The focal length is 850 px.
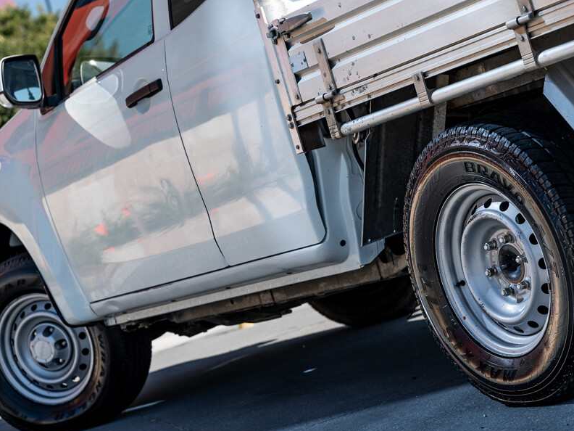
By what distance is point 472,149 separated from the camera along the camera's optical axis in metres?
2.80

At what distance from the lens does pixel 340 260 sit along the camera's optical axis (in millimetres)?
3556

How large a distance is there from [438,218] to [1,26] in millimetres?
22903

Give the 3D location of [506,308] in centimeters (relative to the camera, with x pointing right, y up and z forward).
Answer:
(77, -32, 298)

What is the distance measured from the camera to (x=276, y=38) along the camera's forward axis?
330cm

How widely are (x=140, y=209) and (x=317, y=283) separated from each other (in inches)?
38.3

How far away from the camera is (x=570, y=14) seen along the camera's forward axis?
234 centimetres

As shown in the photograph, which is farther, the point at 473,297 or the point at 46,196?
the point at 46,196

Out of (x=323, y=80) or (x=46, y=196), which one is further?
(x=46, y=196)

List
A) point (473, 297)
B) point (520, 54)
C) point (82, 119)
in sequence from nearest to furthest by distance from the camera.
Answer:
point (520, 54)
point (473, 297)
point (82, 119)

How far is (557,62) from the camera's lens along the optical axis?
8.21ft

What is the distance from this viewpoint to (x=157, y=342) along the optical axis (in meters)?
9.62

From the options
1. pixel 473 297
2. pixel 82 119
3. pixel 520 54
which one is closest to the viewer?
pixel 520 54

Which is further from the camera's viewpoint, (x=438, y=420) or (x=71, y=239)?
(x=71, y=239)

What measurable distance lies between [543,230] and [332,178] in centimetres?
107

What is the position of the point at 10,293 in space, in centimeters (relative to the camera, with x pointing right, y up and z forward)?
(-159, -45, 506)

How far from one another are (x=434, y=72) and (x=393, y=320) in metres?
3.60

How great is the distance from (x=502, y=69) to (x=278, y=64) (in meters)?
1.04

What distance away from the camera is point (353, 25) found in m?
3.00

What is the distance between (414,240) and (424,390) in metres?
0.88

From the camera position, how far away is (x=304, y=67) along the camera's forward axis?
10.7 ft

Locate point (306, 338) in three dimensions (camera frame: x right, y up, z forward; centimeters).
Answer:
(16, -95, 668)

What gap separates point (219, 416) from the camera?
14.6ft
